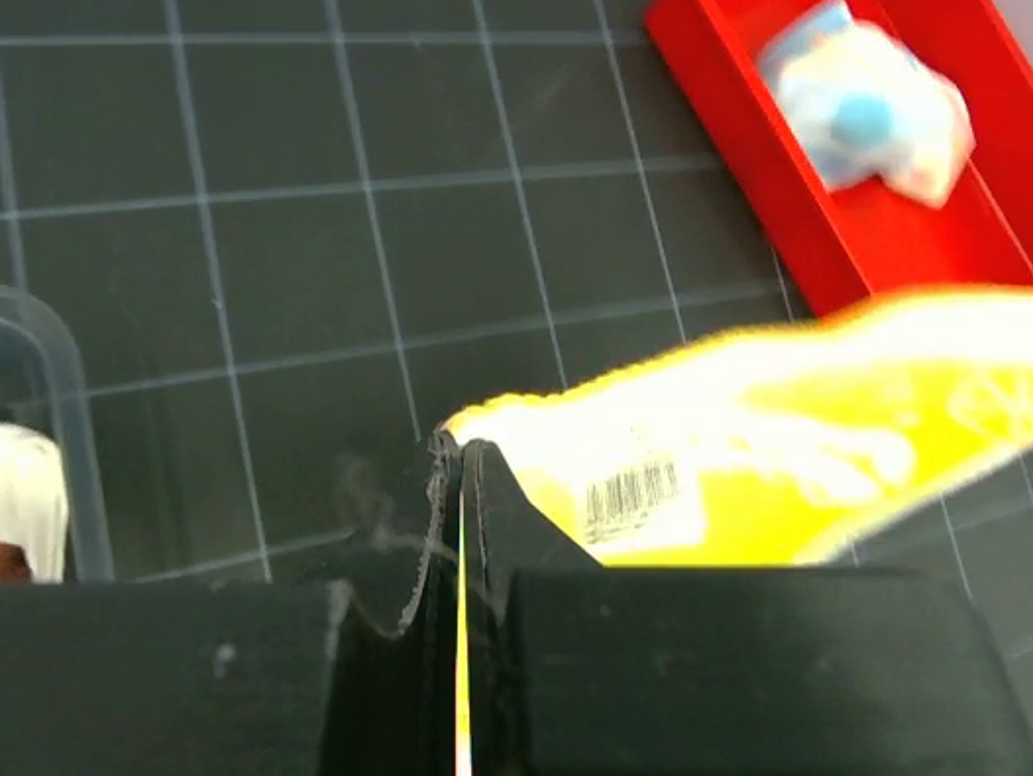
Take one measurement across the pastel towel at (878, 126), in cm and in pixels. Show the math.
Physical size ~ 19.7 cm
Endpoints: (770, 44), (953, 184)
Size in the image = sqrt((953 - 770)**2 + (184 - 44)**2) = 230 px
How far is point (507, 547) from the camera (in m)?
0.090
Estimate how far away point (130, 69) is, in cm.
47.5
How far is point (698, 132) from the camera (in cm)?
61.3
